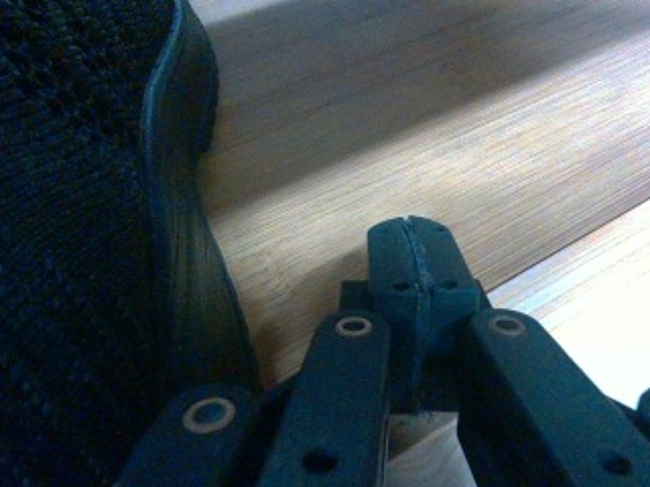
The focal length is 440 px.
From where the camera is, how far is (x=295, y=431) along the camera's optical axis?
0.171 ft

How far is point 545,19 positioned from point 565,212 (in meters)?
0.10

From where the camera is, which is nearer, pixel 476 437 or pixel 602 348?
pixel 476 437

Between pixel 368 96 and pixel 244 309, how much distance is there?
0.09 m

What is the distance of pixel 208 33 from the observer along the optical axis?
0.18 metres

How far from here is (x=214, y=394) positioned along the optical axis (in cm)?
6.2

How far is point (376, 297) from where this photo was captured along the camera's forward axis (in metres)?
0.08

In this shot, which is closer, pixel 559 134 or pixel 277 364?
pixel 277 364

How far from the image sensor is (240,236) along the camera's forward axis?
0.420 ft

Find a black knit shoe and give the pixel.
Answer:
(45, 224)

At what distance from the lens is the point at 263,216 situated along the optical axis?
131 mm

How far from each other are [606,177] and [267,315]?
0.11 meters

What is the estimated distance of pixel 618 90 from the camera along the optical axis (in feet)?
0.48

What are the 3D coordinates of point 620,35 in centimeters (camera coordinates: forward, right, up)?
(16.2, 11.5, 8.2)

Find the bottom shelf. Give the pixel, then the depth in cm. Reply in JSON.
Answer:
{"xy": [462, 132], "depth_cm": 14.2}

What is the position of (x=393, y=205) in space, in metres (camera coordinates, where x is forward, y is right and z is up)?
(0.129, 0.020, 0.011)

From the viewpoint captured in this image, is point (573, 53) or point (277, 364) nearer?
point (277, 364)

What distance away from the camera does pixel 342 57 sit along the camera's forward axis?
0.552 ft

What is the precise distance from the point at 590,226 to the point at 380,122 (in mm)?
73
